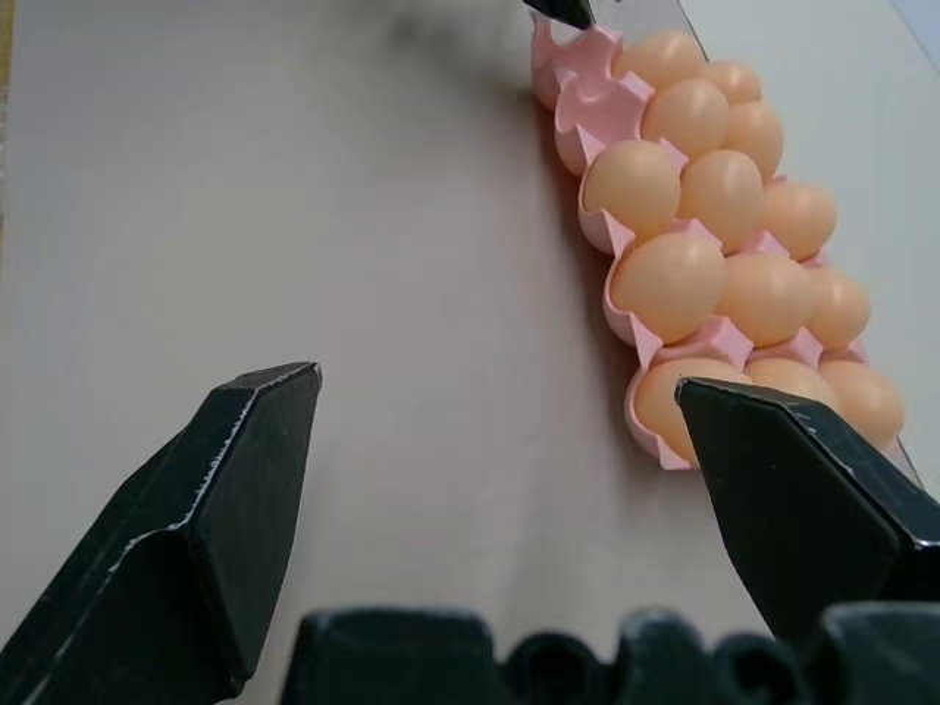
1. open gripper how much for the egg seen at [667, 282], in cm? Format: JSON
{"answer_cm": 3.6}
